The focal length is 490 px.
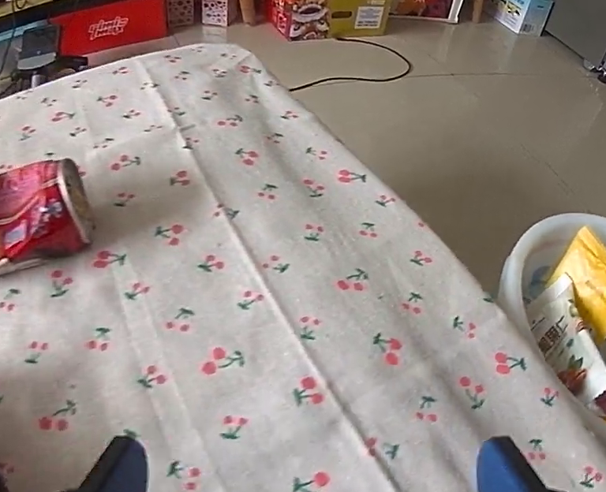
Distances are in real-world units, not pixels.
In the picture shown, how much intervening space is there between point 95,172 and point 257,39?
0.947m

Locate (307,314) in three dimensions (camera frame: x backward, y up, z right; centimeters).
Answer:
(-23.0, -3.2, 0.2)

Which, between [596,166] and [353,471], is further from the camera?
[596,166]

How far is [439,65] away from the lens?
1.131m

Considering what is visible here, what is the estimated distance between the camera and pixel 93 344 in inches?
8.22

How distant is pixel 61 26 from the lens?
2.840ft

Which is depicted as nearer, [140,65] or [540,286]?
[540,286]

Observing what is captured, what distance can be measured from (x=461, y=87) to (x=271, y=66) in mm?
440

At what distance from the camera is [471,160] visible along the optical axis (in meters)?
0.874

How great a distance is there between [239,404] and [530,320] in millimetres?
224

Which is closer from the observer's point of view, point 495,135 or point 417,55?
point 495,135

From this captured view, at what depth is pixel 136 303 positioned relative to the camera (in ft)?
0.741

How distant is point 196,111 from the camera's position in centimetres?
32.9

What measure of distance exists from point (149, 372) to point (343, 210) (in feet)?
0.481

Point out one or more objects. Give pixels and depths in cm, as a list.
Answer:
- worktop (252,335): 22.0 cm
- crushed can (12,221): 21.9 cm

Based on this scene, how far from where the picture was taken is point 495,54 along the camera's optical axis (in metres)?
1.259

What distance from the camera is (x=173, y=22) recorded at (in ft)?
3.644

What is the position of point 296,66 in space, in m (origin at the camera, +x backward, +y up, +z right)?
(-1.029, 0.401, -0.016)
